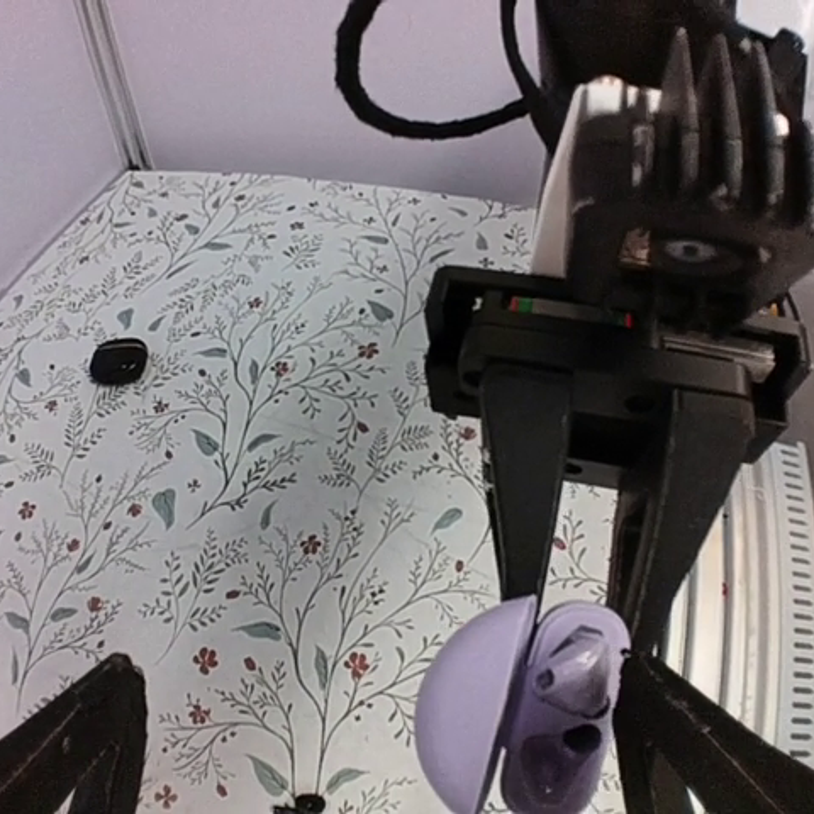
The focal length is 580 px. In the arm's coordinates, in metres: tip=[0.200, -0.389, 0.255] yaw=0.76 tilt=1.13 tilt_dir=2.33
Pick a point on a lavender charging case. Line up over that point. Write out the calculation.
Lavender charging case: pixel (479, 708)
Where the gripper would land: (388, 766)
Error right in the image ≈ 0.017 m
Error up in the image ≈ -0.004 m
Image right, in the arm's axes = (cos(yaw), sin(yaw)) = (cos(0.76), sin(0.76)) = (0.725, 0.689)
Image up, in the arm's axes = (-sin(yaw), cos(yaw)) = (-0.689, 0.725)
Move = error right × image right + error up × image up = 0.017 × (0.725, 0.689) + (-0.004) × (-0.689, 0.725) = (0.015, 0.009) m
Target = tip + move = (0.200, -0.389) + (0.015, 0.009) = (0.215, -0.380) m
Length of the move = √(0.015² + 0.009²) = 0.017 m
Lined up before the move (within 0.02 m)? 0.017 < 0.02, so yes
